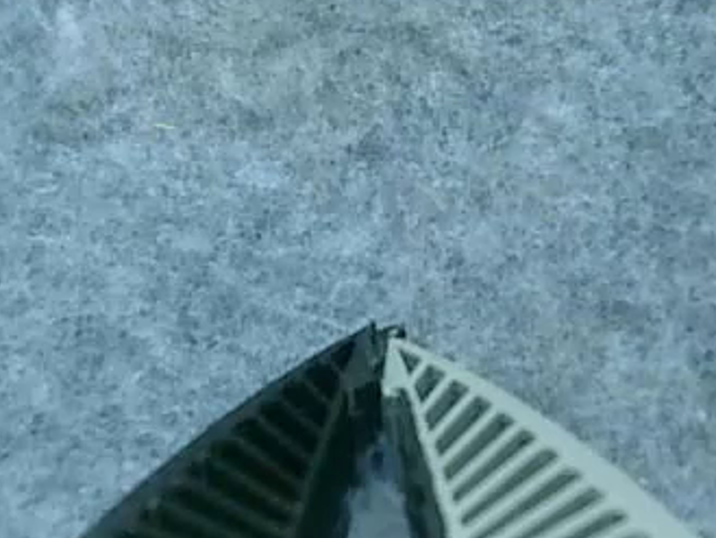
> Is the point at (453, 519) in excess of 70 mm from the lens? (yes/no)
Yes
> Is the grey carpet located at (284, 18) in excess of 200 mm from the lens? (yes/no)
No
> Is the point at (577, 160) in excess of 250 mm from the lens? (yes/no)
No
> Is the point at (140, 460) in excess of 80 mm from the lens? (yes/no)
Yes
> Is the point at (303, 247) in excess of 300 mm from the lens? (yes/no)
No
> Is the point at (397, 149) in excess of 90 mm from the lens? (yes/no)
Yes
